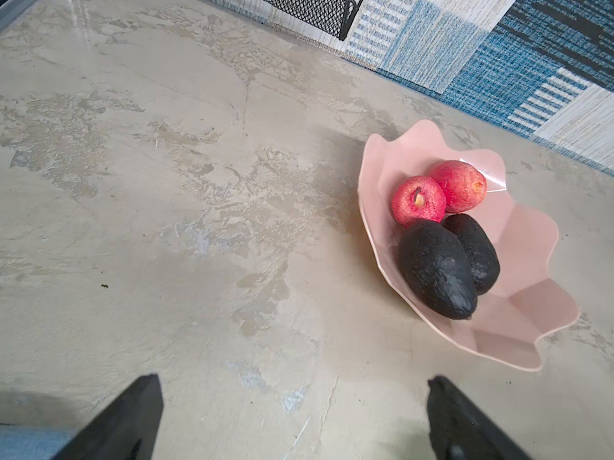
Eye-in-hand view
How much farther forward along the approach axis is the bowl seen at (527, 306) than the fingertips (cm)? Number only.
18.3
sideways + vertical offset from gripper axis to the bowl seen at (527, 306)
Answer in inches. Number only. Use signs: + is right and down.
[9.6, 5.2]
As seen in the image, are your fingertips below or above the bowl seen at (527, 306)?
below
